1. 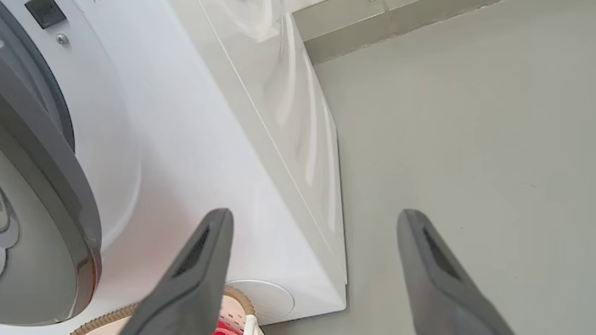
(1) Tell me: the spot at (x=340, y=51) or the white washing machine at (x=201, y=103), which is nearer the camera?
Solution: That would be the white washing machine at (x=201, y=103).
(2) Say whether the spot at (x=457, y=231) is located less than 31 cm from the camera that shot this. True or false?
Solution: False
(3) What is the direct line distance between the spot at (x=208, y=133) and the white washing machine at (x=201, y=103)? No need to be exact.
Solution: Estimated: 3 cm.
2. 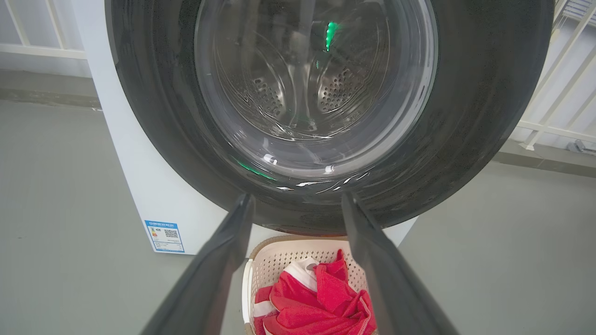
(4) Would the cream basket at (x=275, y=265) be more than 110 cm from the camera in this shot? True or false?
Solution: False
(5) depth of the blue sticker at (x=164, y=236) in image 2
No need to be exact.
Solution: The depth is 53 cm.
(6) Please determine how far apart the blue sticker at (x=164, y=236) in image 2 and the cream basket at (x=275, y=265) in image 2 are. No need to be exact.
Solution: Somewhere around 27 cm.
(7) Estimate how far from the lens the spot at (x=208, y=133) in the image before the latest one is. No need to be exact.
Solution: Around 37 cm.
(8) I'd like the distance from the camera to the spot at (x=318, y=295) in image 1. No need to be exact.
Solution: It's about 52 cm away.
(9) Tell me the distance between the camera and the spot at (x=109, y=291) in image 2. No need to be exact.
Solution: About 49 cm from the camera.
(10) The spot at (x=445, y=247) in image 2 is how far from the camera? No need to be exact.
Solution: Roughly 72 cm.
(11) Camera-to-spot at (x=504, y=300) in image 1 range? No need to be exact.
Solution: It's roughly 50 cm from the lens.
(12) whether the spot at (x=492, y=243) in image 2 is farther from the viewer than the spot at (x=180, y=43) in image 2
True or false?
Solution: True
